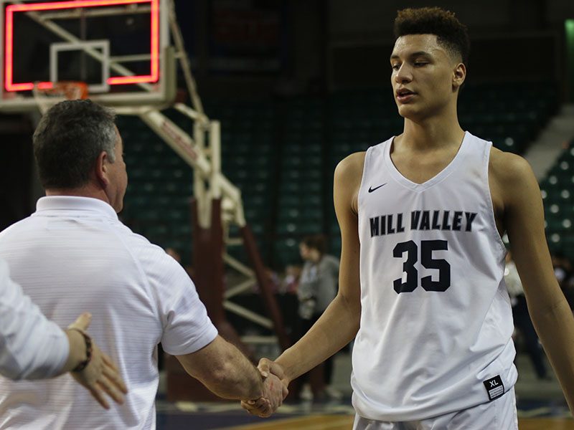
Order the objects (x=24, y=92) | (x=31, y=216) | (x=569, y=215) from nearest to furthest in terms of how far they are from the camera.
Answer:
1. (x=31, y=216)
2. (x=24, y=92)
3. (x=569, y=215)

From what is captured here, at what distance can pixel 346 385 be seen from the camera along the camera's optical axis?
12.6 metres

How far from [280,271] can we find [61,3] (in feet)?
27.1

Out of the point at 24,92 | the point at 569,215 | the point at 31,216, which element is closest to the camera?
the point at 31,216

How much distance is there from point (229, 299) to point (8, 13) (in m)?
6.48

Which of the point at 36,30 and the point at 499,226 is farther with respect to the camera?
the point at 36,30

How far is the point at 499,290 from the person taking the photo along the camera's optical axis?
323cm

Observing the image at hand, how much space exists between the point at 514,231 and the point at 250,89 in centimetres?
1954

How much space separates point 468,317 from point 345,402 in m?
8.00

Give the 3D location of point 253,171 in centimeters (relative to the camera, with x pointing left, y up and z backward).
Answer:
(66, 85, -2009)

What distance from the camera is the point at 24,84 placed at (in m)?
10.6

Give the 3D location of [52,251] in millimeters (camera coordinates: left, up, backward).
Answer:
(644, -99, -2798)

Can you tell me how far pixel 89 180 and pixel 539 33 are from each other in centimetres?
1990

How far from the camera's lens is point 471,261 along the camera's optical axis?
10.4 ft

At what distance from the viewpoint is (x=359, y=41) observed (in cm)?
2225

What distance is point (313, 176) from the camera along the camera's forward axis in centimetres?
1972

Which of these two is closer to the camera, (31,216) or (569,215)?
(31,216)

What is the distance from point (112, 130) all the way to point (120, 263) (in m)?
0.40

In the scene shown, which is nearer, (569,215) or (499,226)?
(499,226)

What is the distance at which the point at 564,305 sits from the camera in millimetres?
3194

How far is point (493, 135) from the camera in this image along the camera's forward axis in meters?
19.7

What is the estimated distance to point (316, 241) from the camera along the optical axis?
11.3 m

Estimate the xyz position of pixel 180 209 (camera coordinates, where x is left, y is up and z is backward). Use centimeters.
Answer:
(196, 10, -1879)
